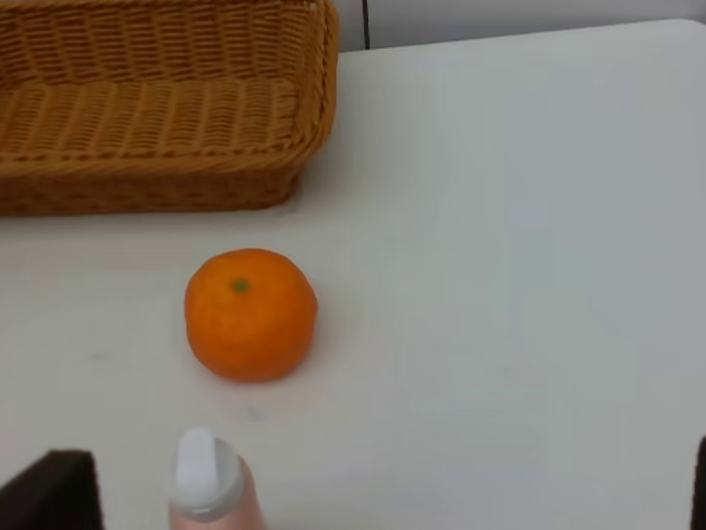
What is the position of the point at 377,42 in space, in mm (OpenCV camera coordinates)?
(20, -184, 697)

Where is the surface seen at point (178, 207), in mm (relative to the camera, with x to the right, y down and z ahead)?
(-116, -38, 558)

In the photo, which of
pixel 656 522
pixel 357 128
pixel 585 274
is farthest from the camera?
pixel 357 128

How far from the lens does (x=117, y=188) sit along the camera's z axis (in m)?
0.533

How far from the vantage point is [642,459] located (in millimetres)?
417

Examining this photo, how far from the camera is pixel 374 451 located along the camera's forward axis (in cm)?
43.3

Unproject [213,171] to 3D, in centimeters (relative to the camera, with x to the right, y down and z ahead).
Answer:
(-8.3, -5.5, 49.8)

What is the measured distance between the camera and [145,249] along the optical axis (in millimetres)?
544

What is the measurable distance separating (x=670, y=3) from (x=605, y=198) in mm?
222

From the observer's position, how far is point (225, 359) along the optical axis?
17.38 inches

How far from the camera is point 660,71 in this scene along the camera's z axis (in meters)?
0.628

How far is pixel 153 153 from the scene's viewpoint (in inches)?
19.77

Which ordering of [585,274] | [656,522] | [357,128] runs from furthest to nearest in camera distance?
[357,128], [585,274], [656,522]

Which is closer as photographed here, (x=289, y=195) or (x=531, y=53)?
(x=289, y=195)

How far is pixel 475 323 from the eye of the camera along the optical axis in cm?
48.3

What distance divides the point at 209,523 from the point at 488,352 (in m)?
0.208

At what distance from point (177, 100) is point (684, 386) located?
41.6 centimetres

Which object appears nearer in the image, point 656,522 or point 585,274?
point 656,522

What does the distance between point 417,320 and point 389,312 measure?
0.058 feet

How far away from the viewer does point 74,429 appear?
45.7 centimetres

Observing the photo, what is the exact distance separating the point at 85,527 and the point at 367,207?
44.9 cm

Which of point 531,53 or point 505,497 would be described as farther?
point 531,53

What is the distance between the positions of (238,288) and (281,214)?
121 millimetres
